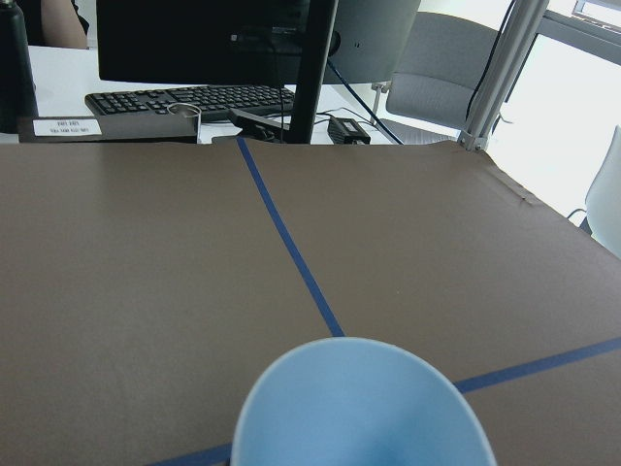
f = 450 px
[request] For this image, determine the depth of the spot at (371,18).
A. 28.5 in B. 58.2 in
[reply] A
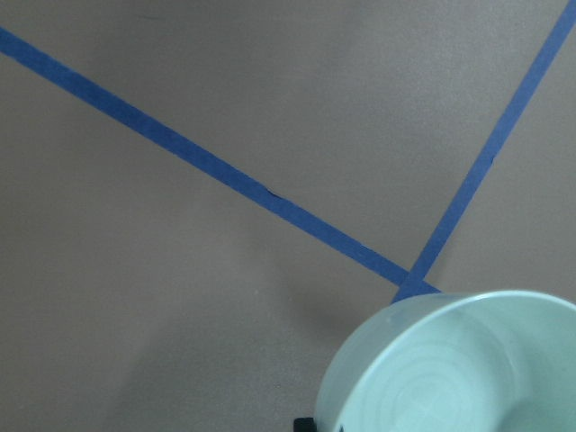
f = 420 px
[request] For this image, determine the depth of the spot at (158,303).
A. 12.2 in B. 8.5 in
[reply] B
